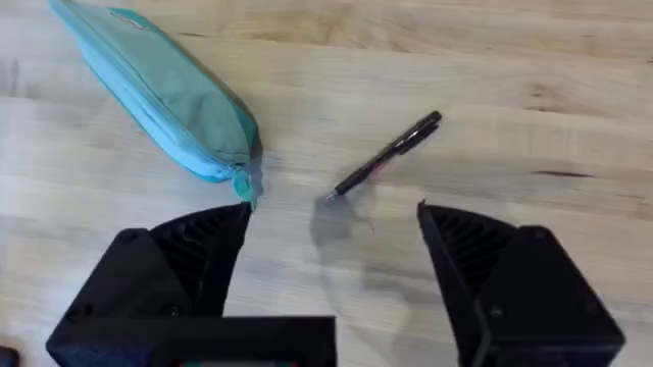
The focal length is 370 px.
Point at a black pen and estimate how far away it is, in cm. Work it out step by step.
Pixel: (427, 125)
Edges: (332, 199), (440, 115)
Size in the image = sqrt((440 - 332)^2 + (199 - 115)^2) = 137 px
Physical size ≈ 13.6 cm
Depth = focal length * physical size / size in the image = 370 * 13.6 / 137 = 36.7 cm
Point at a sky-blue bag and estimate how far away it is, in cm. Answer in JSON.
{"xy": [198, 125], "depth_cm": 32.5}
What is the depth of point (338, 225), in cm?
38.4
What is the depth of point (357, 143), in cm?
38.4
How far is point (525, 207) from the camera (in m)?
0.362
